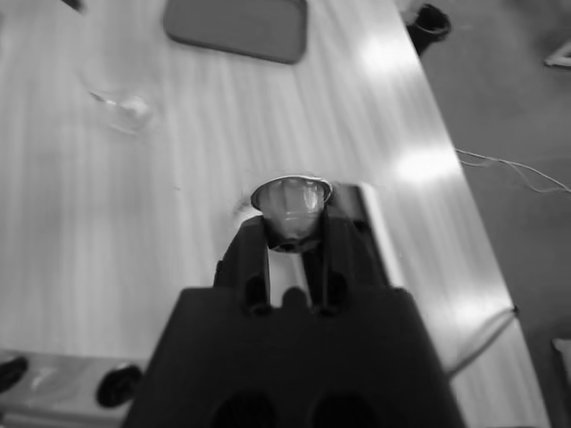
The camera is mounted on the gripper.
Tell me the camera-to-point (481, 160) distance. 151.0 centimetres
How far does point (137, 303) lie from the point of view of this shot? 31.3 centimetres
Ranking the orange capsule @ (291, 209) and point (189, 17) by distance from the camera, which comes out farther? point (189, 17)
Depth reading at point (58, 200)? 32.3 centimetres
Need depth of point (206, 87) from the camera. 41.0 centimetres
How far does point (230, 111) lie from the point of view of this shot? 40.8 centimetres
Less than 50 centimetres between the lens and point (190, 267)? yes
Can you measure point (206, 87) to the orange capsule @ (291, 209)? 39.2 centimetres
